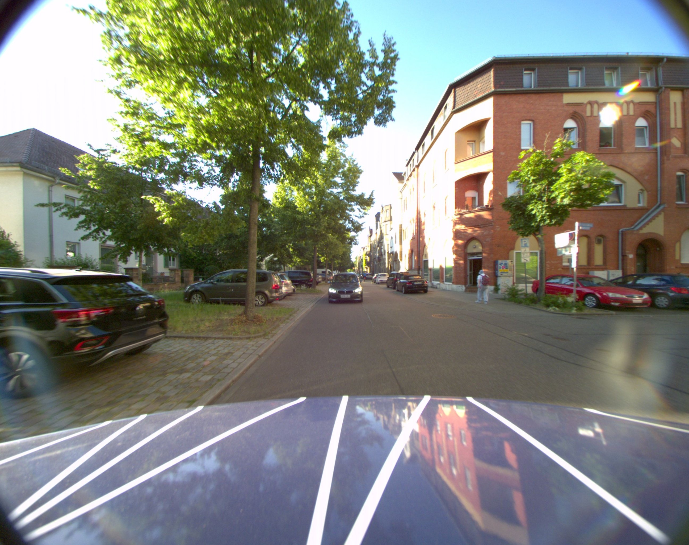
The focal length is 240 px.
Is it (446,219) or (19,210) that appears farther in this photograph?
(446,219)

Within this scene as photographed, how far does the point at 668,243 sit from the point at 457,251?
12.6 metres

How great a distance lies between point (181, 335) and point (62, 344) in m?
3.33

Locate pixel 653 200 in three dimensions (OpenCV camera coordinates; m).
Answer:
(19.82, -4.81, 15.59)

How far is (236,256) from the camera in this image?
74.8 ft

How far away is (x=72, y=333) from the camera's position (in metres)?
3.02

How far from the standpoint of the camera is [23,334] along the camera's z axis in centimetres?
279

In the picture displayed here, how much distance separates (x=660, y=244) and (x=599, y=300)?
11.2 meters

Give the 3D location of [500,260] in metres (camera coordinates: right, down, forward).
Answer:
(10.09, -0.93, 15.77)

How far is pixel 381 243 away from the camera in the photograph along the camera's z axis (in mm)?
54482

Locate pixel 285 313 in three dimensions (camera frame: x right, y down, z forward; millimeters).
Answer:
(-2297, 1466, 9250)

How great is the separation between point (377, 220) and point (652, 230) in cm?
5129

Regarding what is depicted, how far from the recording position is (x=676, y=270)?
15.3 metres

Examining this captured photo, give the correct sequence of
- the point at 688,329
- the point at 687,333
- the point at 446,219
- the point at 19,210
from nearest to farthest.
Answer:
the point at 687,333, the point at 688,329, the point at 19,210, the point at 446,219

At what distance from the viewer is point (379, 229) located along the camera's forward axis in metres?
61.1

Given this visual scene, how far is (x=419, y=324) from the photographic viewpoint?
771cm

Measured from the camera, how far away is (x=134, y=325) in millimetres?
3676

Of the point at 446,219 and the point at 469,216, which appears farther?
the point at 446,219

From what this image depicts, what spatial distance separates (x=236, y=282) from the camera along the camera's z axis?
419 inches

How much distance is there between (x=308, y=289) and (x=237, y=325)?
42.6 feet

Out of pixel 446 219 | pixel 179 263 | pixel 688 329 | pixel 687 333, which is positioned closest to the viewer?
pixel 687 333

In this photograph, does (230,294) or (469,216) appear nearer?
(230,294)

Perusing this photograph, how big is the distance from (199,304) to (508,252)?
17.8m
